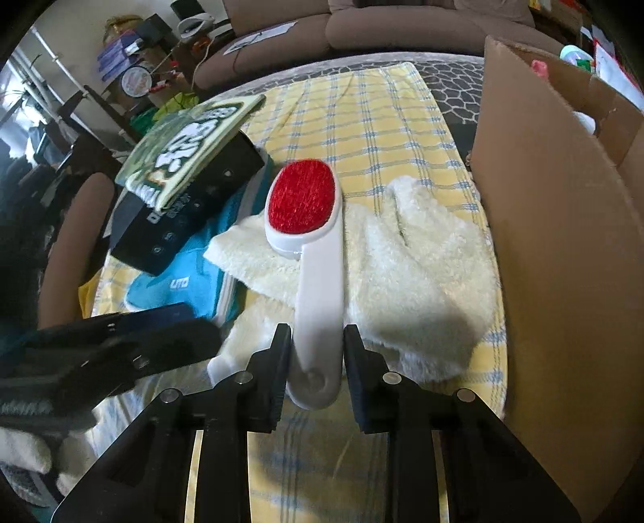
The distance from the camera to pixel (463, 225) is 14.2 centimeters.
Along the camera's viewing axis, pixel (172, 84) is 84.6 centimeters out.
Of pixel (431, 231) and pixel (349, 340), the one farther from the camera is pixel (431, 231).
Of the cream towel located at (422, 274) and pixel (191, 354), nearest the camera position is pixel (191, 354).
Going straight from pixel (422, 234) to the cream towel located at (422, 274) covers 3.9 centimeters.
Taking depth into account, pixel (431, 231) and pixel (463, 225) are 2.3 centimeters apart.
